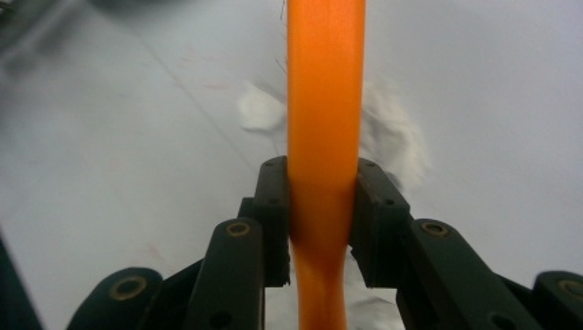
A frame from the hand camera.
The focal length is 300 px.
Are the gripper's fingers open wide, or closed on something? Closed on something
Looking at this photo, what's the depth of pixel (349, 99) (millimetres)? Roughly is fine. Pixel (349, 99) appears at a camera distance of 84 mm.
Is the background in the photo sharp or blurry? Fairly blurry
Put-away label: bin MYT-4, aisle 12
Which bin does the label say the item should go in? The label says it should go in bin MYT-4.
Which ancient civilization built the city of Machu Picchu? Machu Picchu was built by the Inca civilization in the 15th century.
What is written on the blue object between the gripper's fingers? That object is orange, and no writing is visible on it.
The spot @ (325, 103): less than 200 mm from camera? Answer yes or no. Yes
